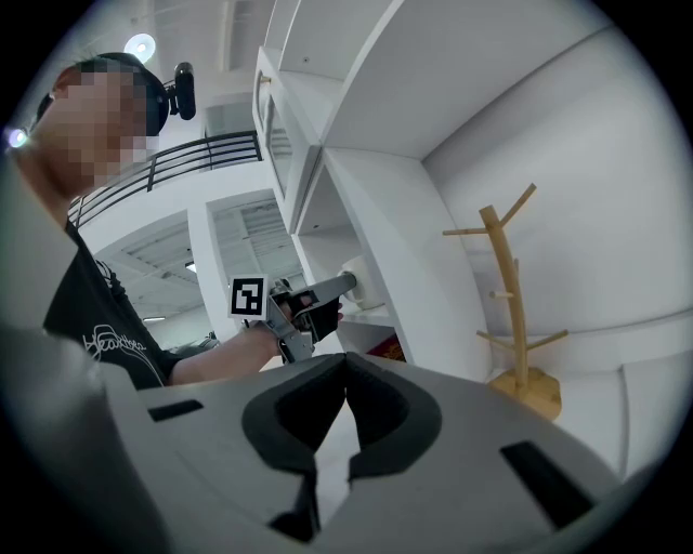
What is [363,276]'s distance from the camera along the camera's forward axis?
0.896 feet

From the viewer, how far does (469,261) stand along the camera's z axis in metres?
0.28

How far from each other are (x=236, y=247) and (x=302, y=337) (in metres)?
3.00

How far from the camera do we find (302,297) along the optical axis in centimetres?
22.7

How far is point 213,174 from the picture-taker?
4.364ft

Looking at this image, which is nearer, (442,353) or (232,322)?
(442,353)

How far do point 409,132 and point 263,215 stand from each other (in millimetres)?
2563

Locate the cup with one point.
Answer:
(368, 286)

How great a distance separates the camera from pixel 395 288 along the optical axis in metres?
0.19

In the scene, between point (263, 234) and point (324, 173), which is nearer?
point (324, 173)

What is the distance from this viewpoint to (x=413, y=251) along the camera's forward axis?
8.34 inches

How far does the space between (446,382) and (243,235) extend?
2.92 metres

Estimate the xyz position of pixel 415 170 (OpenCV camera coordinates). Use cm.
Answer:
(13.1, -19.9, 26.9)

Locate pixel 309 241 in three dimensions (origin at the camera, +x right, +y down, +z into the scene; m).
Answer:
(-0.103, -0.089, 0.433)

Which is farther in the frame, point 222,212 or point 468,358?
point 222,212

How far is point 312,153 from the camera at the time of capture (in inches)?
7.76

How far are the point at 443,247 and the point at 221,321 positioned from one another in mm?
1594

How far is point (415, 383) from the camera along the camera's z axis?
6.4 centimetres
